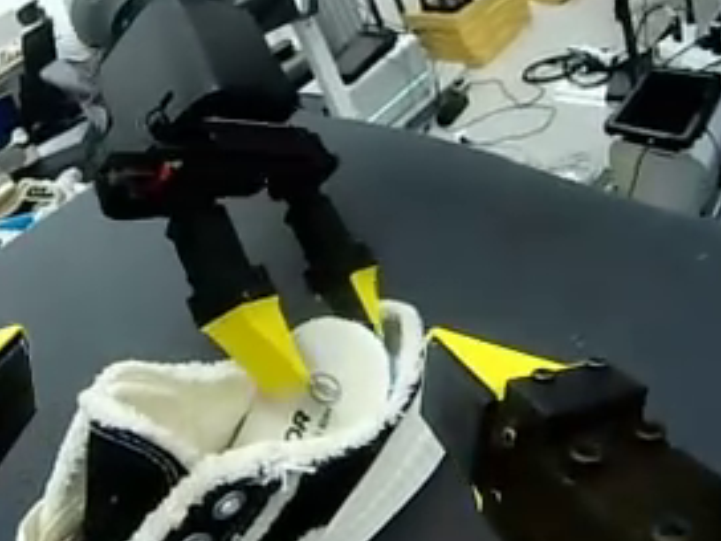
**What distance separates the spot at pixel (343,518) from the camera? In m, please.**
I'd estimate 0.20 m.

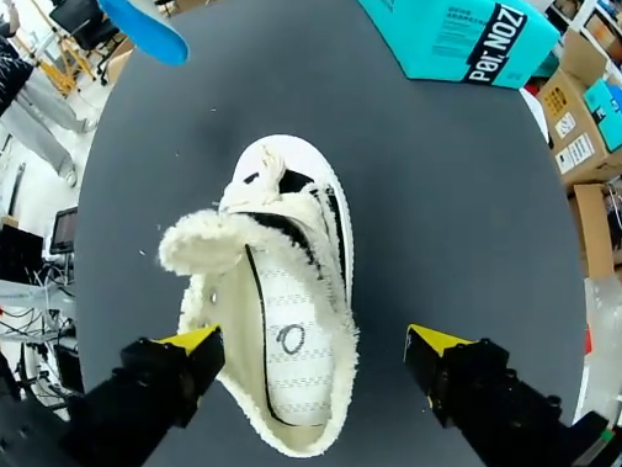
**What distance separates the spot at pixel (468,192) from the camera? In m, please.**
I'd estimate 0.23 m.

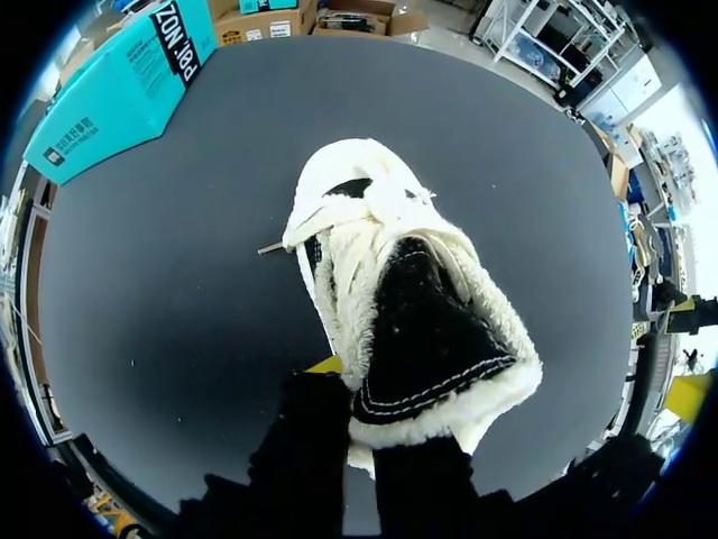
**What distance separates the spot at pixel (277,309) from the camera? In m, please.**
I'd estimate 0.16 m.

